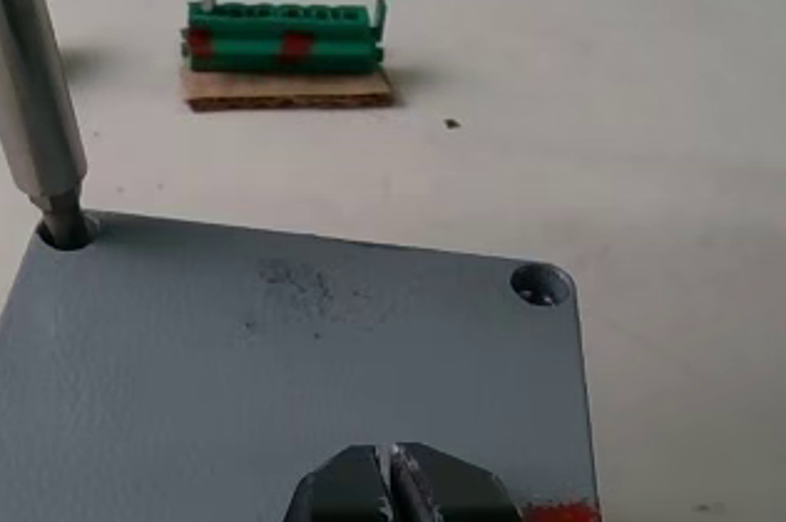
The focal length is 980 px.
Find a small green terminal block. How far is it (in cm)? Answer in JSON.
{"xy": [274, 41], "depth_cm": 23.0}
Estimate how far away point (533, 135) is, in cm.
23.5
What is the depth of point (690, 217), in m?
0.221
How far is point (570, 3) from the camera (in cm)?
27.1
